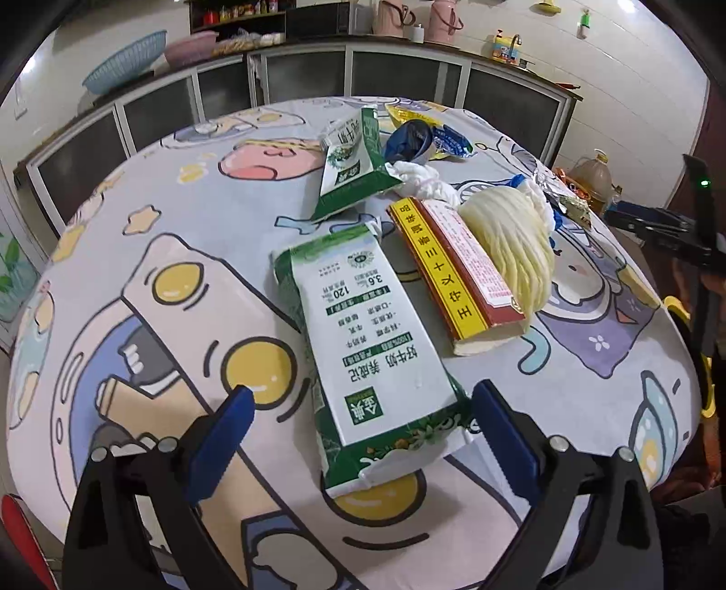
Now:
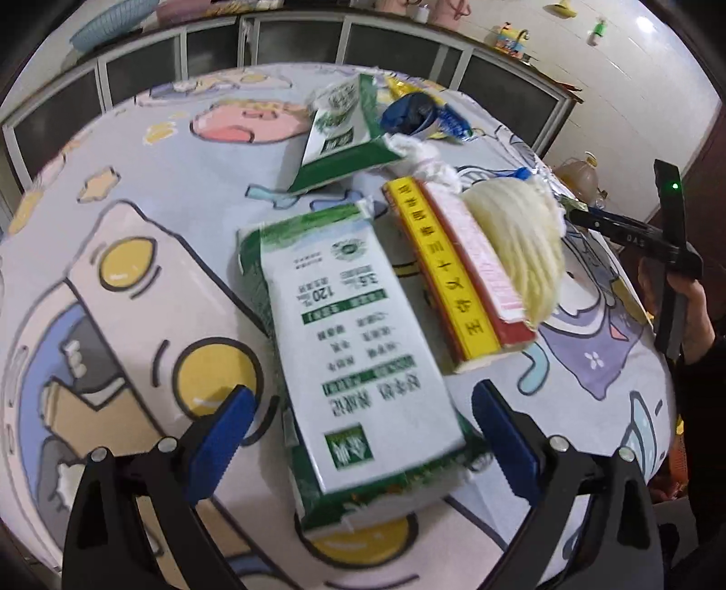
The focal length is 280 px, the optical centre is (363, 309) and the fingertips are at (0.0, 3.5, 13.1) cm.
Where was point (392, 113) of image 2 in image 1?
[394, 141]
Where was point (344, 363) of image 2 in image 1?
[359, 341]
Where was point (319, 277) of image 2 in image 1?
[338, 280]
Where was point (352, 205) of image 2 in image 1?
[363, 225]
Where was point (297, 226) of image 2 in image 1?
[319, 245]
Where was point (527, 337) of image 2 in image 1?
[515, 318]
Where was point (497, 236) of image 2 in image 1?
[488, 238]
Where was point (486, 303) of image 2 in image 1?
[475, 293]
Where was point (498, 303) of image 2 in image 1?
[486, 292]
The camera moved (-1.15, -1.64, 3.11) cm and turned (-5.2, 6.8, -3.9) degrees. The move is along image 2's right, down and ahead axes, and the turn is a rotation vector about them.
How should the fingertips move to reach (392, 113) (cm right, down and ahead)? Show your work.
Same point in image 1: (394, 141)
Lens distortion: too large to triangulate
Depth ≈ 20.9 cm
Right of the camera ≈ 2.6 cm
Down from the camera ≈ -17.9 cm
From the fingertips = (right, down, depth) - fingertips = (2.6, -17.9, 20.9) - (0.0, 3.5, 13.1) = (2.6, -21.4, 7.8) cm
Would the fingertips close on that exact spot? no
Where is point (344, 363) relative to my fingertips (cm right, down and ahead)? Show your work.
Same point in image 1: (359, 341)
Lens distortion: small
With the camera's turn undone = (359, 341) rotated by (5.2, -6.8, 3.9) degrees = (324, 314)
Parallax in y = 314 - 363 = -49 px
Pixels from centre = 314 - 309 = 5 px
Depth = (focal length * move down - pixels from centre * move ahead) / parallax = (280 * (-1.64) - 5 * 3.11) / (-49) = (-459.2 - 15.55) / (-49) = -474.75 / (-49) = 9.7 cm
Right of the camera = (x - centre x) * depth / focal length = (344 - 363) * 9.7 / 280 = -0.7 cm
Down from the camera = (y - centre y) * depth / focal length = (363 - 309) * 9.7 / 280 = 1.9 cm
From the fingertips = (right, down, depth) - fingertips = (-0.7, 1.9, 9.7) - (0.0, 3.5, 13.1) = (-0.7, -1.6, -3.4) cm
Would the fingertips close on that exact spot? no
